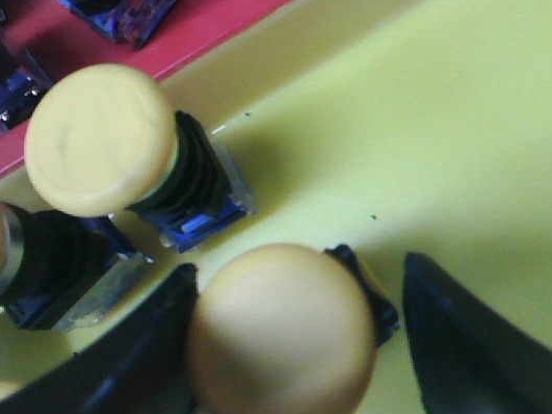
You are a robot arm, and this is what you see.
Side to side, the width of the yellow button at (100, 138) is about 0.038 m.
